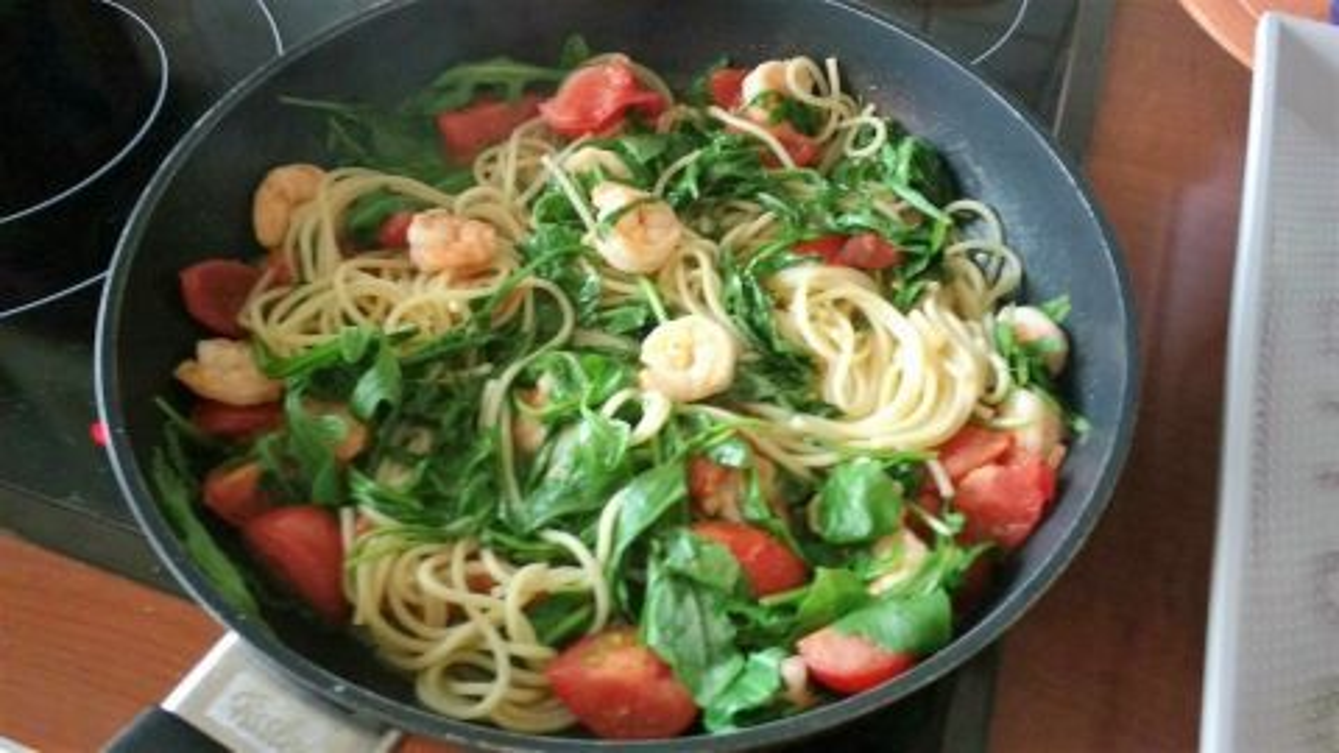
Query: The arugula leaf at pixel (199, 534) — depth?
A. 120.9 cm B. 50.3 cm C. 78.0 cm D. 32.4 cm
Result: B. 50.3 cm
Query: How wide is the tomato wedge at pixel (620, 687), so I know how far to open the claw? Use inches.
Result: 1.0 in
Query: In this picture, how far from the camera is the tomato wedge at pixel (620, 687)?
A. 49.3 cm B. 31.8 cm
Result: A. 49.3 cm
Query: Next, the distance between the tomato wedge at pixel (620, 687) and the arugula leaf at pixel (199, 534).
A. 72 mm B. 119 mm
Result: B. 119 mm
